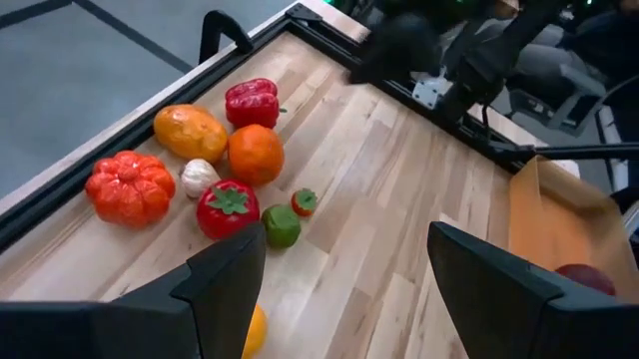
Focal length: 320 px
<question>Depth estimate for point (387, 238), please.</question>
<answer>18.1 in</answer>
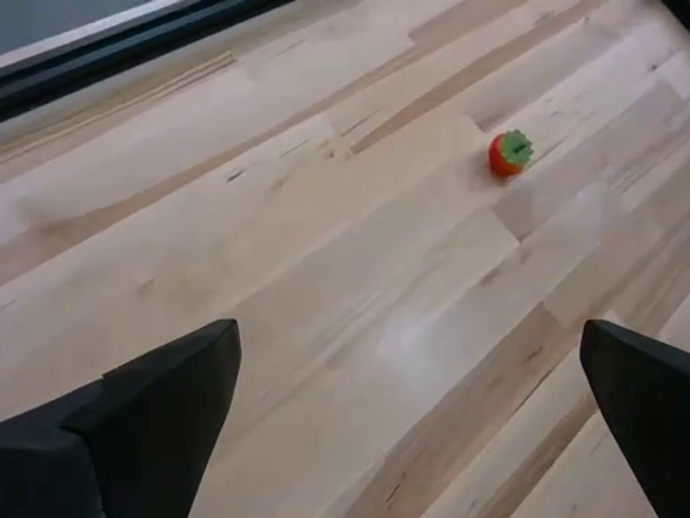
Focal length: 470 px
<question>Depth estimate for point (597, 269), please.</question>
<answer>15.0 in</answer>
